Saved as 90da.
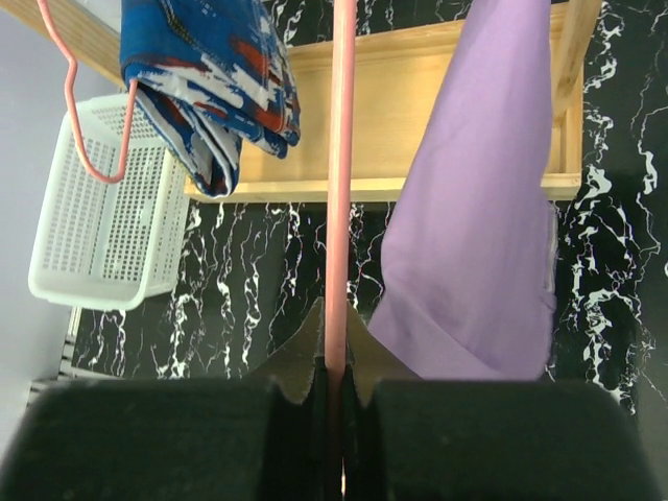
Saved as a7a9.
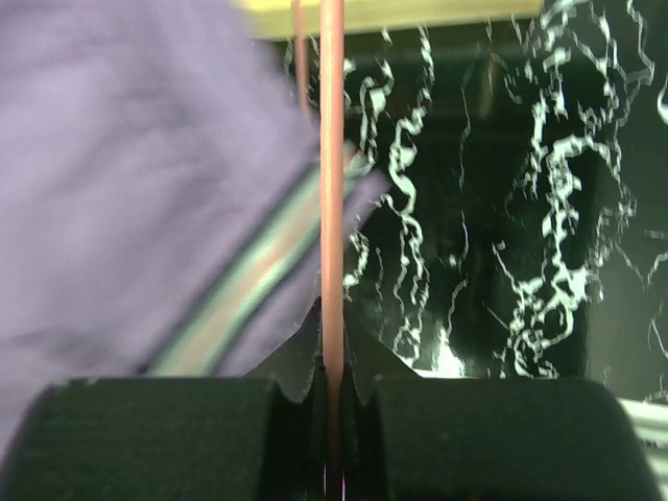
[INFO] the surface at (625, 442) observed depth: 3 cm.
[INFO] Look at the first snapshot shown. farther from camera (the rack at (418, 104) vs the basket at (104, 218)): The basket.
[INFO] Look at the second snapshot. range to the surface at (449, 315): 37 cm.
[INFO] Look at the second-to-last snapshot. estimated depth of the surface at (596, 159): 50 cm.
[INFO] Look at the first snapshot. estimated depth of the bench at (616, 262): 47 cm.
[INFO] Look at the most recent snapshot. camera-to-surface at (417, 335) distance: 38 cm.
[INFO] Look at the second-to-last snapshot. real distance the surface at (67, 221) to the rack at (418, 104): 63 cm.
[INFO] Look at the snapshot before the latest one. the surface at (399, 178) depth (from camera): 58 cm.
